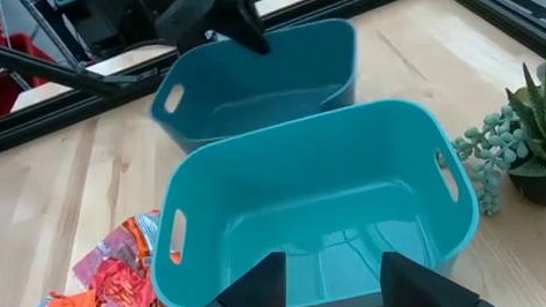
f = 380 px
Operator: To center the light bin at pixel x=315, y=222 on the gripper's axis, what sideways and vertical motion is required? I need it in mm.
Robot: right: 1, down: 76
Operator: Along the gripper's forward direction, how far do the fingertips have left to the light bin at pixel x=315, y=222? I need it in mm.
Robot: 204
